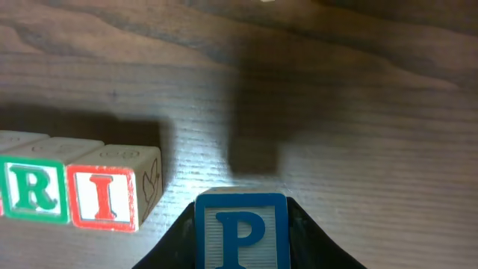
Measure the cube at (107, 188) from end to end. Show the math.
Real span ≈ 4.1 cm
Edge pixels: (69, 188), (161, 188)
Apparent span = 161 - 69 = 92 px
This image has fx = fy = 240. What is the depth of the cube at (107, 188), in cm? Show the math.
Distance from the camera = focal length × real span / apparent span = 240 × 4.1 / 92 = 10.7 cm
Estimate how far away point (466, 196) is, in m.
0.123
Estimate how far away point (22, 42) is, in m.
0.118
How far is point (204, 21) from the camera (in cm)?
11.2
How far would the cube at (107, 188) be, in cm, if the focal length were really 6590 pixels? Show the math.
Distance from the camera = focal length × real span / apparent span = 6590 × 4.1 / 92 = 293.7 cm
